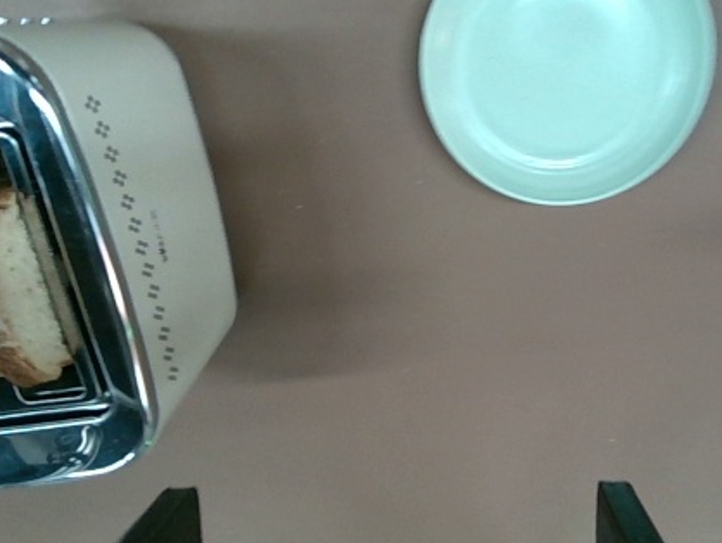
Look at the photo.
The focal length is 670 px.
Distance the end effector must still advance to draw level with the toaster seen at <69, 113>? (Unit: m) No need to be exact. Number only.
0.17
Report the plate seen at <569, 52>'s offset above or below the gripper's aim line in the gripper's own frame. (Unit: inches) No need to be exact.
7 up
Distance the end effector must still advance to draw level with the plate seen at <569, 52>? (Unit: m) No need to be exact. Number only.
0.32
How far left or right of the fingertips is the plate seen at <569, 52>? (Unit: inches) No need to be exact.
4 right
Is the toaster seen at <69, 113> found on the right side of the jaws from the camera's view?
nope
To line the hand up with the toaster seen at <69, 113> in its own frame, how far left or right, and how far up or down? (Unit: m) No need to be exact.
0.17 left, 0.11 up
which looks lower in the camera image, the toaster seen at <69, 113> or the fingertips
the fingertips
